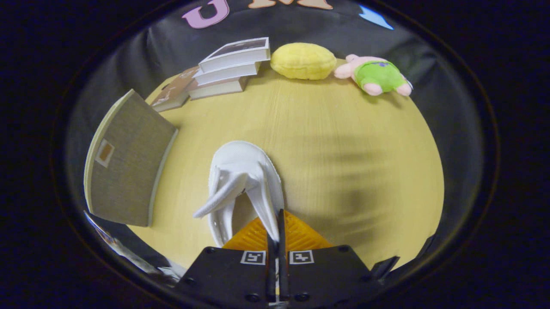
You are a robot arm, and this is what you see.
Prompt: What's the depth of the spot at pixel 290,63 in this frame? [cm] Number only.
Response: 24.1

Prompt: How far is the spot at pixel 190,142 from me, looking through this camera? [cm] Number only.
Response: 24.6

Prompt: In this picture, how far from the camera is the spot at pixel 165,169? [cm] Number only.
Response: 22.3

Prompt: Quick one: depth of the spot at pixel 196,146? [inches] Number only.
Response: 9.5

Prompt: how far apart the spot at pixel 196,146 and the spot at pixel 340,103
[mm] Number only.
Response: 320

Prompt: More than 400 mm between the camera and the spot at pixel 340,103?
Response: No

